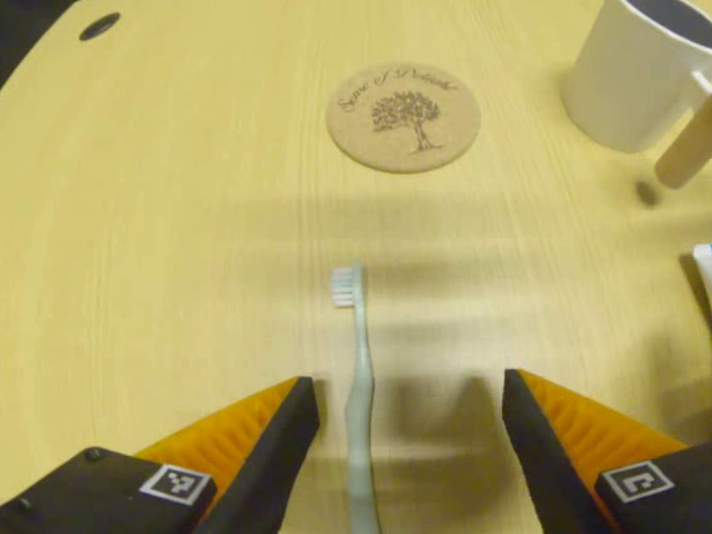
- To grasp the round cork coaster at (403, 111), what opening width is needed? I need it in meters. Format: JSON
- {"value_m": 0.105}
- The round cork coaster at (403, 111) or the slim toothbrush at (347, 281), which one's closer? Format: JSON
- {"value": "slim toothbrush"}
